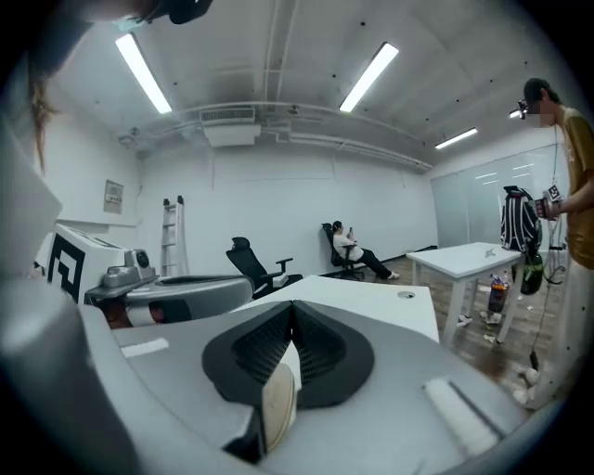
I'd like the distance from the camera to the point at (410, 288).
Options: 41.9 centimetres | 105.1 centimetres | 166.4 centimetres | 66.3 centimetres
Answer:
41.9 centimetres
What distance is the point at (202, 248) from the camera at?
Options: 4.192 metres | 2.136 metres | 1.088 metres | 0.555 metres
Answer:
2.136 metres
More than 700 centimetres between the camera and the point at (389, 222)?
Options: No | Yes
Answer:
No
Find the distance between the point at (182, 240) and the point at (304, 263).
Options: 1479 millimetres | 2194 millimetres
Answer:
2194 millimetres
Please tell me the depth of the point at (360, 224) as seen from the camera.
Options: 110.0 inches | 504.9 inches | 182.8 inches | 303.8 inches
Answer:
110.0 inches
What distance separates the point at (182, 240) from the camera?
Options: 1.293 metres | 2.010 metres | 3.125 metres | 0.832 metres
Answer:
2.010 metres
